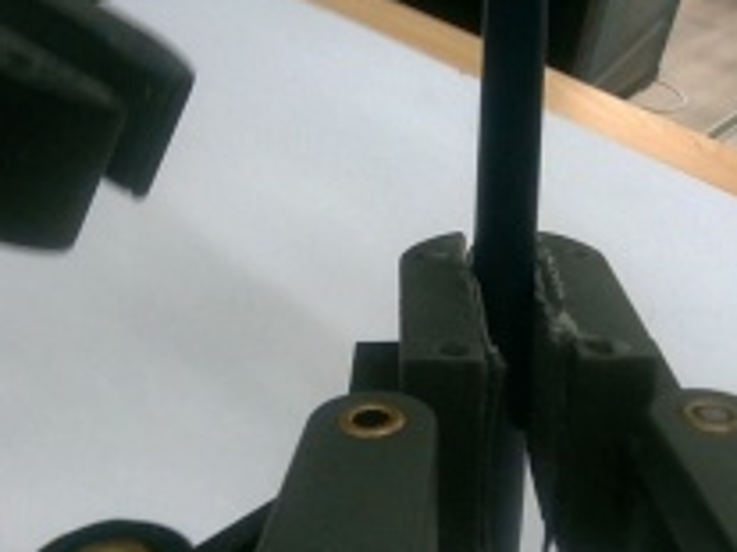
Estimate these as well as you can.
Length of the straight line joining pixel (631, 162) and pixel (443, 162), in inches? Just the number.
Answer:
4.1
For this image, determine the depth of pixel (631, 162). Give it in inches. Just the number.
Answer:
15.8
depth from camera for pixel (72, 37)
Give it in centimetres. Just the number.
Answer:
11.9
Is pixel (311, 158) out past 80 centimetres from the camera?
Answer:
No.
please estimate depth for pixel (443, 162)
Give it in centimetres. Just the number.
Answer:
38.2
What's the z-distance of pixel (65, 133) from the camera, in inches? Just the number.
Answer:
3.9
